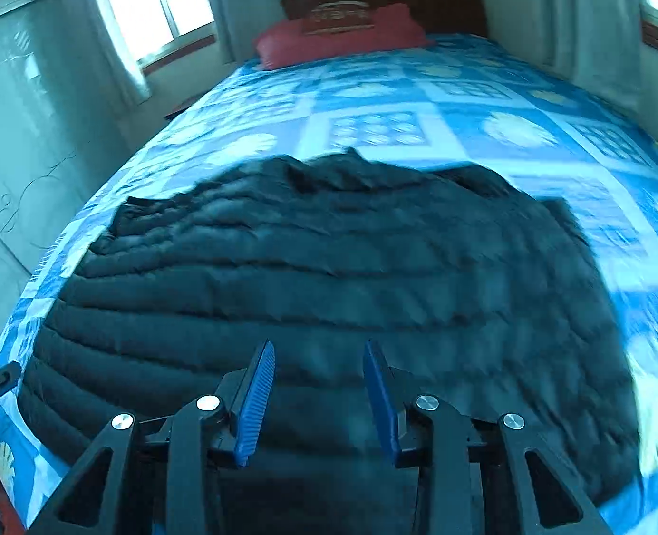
- red pillow visible: Yep.
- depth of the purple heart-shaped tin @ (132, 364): Purple heart-shaped tin not found.
- jacket visible: Yep.
- the surface at (209, 257) camera distance: 8.1 inches.
